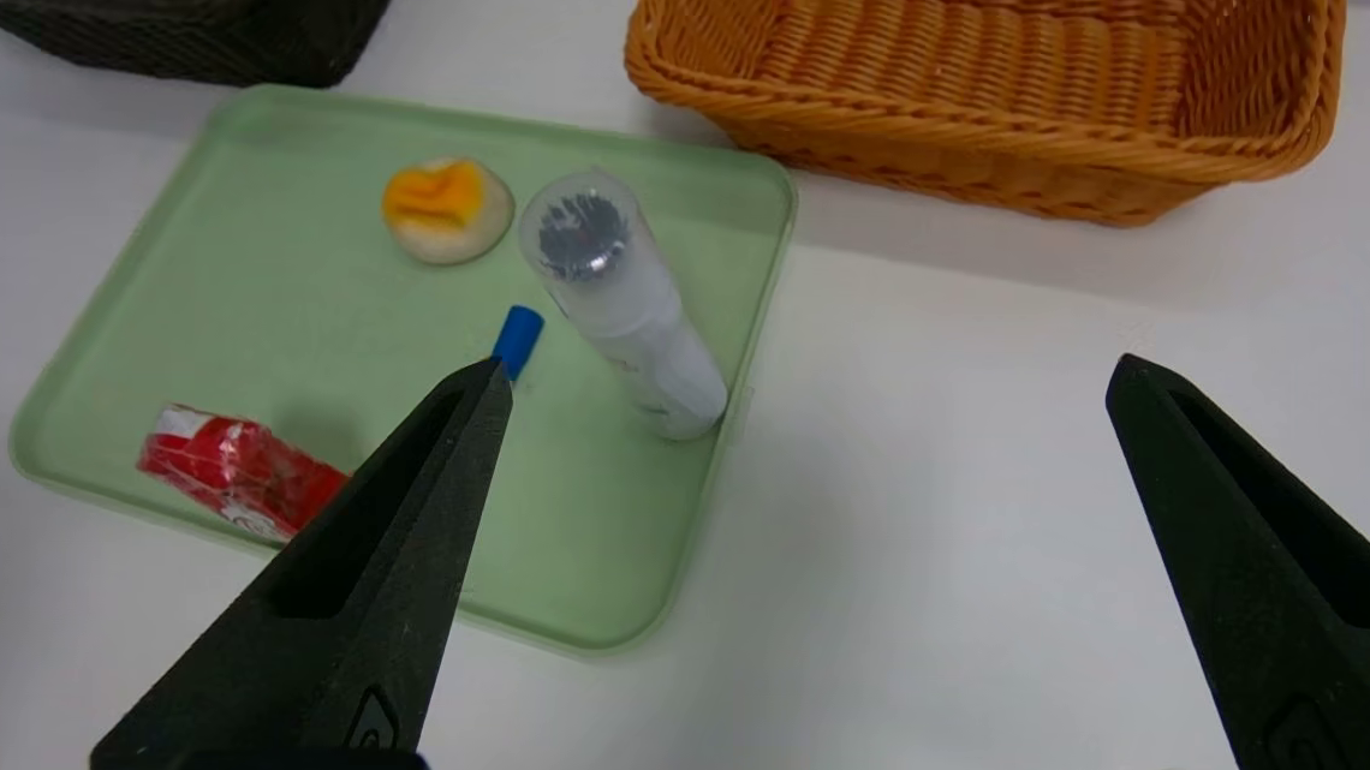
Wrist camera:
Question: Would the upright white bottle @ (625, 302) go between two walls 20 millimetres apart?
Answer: No

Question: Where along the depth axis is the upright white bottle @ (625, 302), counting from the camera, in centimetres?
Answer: 25.3 centimetres

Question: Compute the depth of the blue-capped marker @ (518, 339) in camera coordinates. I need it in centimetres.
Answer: 39.1 centimetres

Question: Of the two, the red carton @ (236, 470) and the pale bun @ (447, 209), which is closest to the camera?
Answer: The red carton

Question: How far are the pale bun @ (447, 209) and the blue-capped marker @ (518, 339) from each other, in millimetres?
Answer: 80 millimetres

